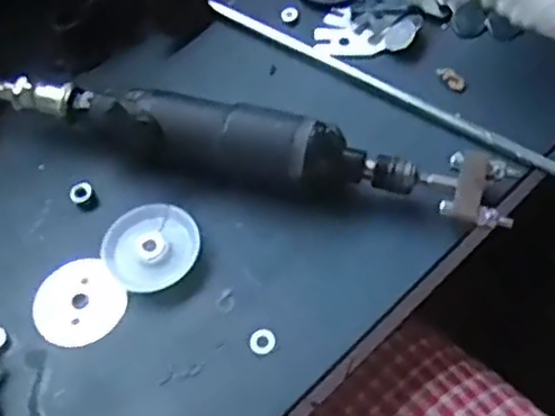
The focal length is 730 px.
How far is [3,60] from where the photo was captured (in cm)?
45.4

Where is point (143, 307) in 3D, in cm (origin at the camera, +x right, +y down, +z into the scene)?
(-6.7, 5.0, 36.7)

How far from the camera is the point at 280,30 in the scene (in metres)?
0.46

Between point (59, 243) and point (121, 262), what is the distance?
0.144 ft

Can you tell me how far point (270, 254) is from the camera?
0.38 metres

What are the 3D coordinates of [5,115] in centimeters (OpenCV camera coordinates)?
(-15.9, -5.4, 43.1)

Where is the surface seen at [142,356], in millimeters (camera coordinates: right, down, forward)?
(-65, 72, 354)

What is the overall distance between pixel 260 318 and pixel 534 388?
0.52 meters

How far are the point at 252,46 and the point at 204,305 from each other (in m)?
0.18

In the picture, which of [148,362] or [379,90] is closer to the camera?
[148,362]

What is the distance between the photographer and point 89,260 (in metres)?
0.39

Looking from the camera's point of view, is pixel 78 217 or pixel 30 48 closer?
pixel 78 217

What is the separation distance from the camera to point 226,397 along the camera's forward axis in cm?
33.9

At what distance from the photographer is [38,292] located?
0.38 m

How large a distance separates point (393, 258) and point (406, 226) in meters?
0.02

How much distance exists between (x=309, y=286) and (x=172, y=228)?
7.7 cm

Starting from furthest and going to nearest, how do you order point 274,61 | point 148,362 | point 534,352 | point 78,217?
1. point 534,352
2. point 274,61
3. point 78,217
4. point 148,362

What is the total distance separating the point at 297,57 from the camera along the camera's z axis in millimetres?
450

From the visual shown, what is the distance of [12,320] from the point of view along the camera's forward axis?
36.9cm

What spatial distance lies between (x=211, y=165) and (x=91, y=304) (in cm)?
9.4

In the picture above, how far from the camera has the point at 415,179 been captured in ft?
1.22

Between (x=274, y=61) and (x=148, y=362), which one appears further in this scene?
(x=274, y=61)

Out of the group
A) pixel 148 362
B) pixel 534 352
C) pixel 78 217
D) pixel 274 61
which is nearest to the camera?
pixel 148 362
